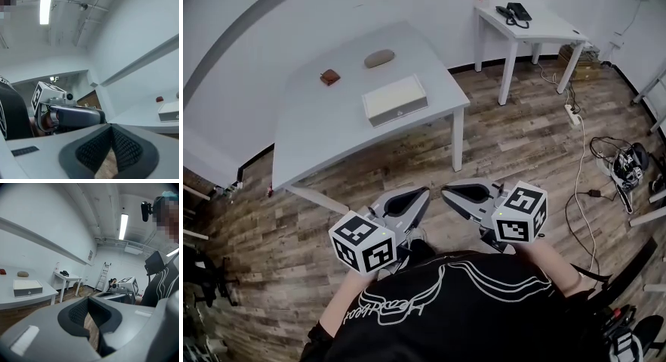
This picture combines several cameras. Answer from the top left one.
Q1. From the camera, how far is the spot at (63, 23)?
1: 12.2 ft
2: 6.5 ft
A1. 2

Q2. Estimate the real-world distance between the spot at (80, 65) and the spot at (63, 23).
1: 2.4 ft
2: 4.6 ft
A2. 2

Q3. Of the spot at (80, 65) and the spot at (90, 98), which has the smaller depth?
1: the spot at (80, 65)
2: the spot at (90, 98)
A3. 1

